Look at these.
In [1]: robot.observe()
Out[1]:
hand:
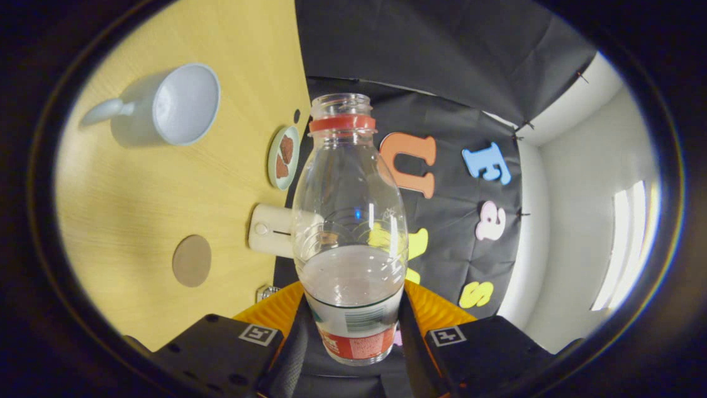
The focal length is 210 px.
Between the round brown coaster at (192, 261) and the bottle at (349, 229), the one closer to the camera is the bottle.
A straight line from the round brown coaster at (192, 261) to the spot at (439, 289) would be 103.3 cm long.
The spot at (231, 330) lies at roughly 6.2 cm from the camera.
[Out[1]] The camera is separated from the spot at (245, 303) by 45.7 cm.
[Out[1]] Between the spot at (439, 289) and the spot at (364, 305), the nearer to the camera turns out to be the spot at (364, 305).
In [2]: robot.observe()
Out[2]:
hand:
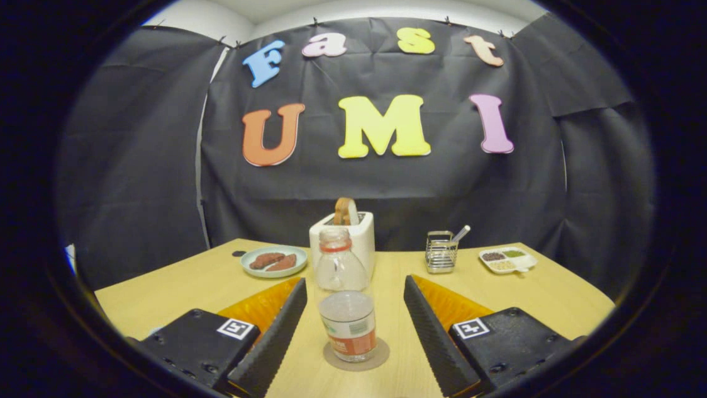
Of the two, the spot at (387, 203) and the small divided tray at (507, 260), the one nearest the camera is the small divided tray at (507, 260).
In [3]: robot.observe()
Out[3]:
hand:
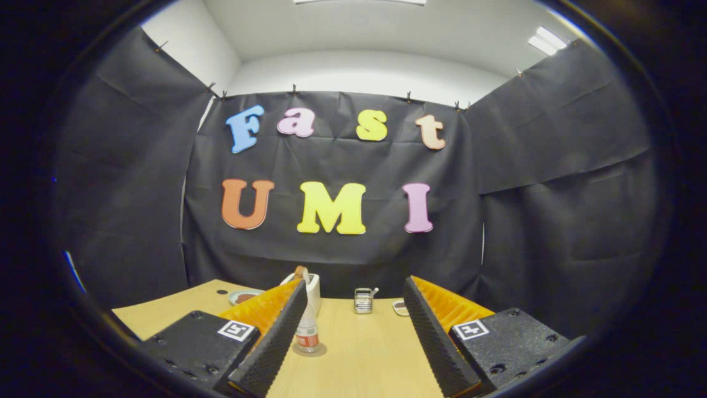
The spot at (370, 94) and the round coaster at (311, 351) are 160.4 cm apart.
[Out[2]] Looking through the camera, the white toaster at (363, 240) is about 42.8 cm away.
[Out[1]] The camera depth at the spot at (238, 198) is 43.0 cm.
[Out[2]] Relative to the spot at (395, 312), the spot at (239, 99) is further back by 60.1 cm.
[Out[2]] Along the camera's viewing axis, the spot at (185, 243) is 80.0 cm out.
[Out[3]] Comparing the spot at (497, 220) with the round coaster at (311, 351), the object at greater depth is the spot at (497, 220).
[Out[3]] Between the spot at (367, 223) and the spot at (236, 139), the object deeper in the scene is the spot at (236, 139).
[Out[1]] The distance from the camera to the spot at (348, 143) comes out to 9.7 cm.
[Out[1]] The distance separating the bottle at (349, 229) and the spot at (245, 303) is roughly 57.9 cm.
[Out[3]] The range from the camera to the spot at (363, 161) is 114.0 cm.
